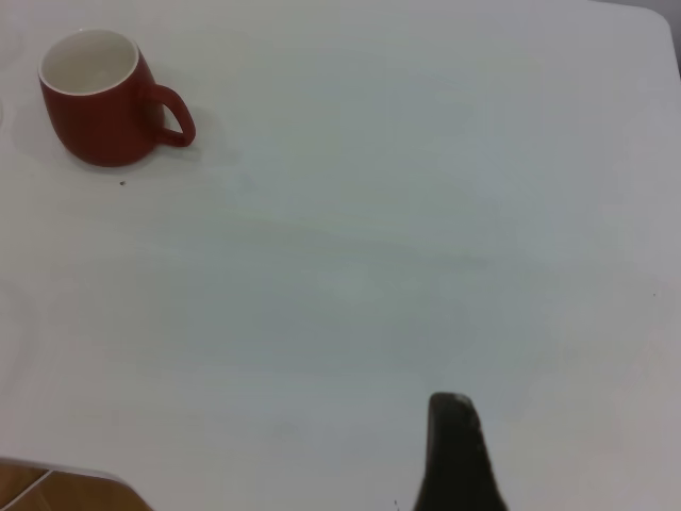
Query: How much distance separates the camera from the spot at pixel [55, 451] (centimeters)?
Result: Looks like 45.8 cm.
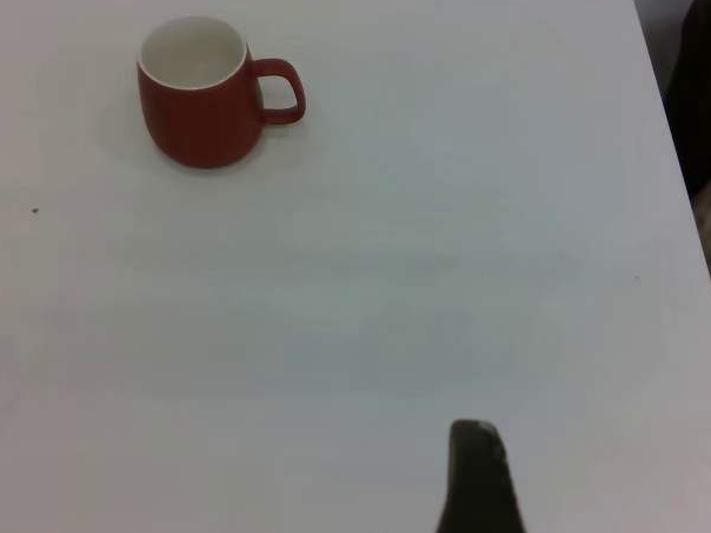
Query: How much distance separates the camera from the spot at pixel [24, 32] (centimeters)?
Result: Looks like 66.0 cm.
